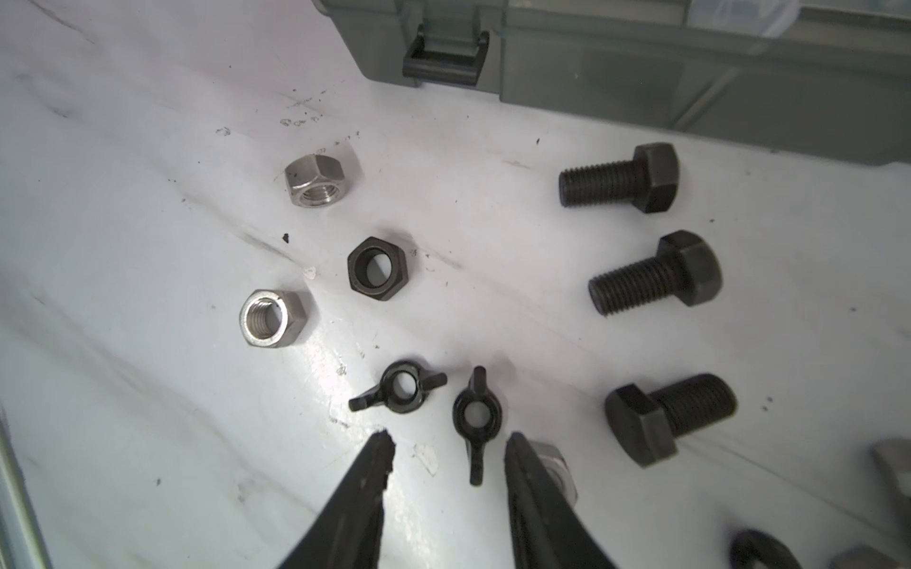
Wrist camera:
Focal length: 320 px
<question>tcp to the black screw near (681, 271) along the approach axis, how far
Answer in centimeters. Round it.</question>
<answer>About 4 cm</answer>
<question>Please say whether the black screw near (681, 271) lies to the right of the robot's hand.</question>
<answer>Yep</answer>
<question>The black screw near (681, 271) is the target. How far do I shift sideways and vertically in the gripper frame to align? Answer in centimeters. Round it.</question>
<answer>Right by 9 cm; up by 3 cm</answer>
